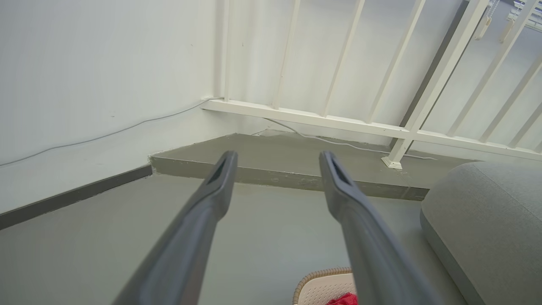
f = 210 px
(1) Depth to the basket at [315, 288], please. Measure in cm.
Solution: 42
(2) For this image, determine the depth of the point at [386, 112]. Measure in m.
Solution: 1.02
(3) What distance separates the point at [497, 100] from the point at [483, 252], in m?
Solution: 0.74
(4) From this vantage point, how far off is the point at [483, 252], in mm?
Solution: 455
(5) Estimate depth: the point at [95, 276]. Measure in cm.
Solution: 45
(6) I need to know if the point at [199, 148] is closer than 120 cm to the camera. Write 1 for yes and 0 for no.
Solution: 1
